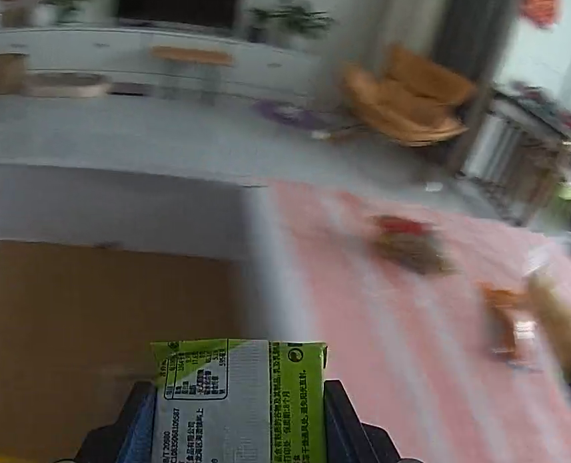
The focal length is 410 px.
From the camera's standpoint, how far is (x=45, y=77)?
93.64 inches

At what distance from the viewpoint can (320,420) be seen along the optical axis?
10.1cm

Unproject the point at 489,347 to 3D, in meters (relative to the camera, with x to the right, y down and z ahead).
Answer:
(0.276, 0.144, 0.482)

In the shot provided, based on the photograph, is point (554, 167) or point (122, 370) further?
point (554, 167)

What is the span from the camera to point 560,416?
41.2 centimetres

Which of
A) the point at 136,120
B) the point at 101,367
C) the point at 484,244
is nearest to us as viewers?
the point at 101,367

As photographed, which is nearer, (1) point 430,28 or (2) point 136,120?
(2) point 136,120

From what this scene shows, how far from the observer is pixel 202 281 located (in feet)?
1.404

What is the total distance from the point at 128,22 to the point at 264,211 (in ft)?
9.455

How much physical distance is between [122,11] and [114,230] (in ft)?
9.264

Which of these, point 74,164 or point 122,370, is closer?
point 122,370

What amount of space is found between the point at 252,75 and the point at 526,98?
1902 millimetres

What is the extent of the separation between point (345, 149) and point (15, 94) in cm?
224.5

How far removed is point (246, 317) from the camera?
1.225 feet

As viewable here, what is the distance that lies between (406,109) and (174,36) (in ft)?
5.235

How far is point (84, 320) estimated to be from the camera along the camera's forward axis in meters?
0.340

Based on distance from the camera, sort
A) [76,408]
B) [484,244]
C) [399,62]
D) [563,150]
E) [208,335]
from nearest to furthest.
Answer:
1. [76,408]
2. [208,335]
3. [484,244]
4. [563,150]
5. [399,62]

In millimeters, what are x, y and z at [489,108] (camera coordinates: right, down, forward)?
(1355, -840, 2392)

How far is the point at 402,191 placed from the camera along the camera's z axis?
223.1 centimetres

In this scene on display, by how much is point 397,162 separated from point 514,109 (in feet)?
2.890

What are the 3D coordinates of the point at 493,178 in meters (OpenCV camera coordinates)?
(1.363, -0.378, 2.429)

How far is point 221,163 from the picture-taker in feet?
6.492

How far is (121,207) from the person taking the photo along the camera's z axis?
0.413m
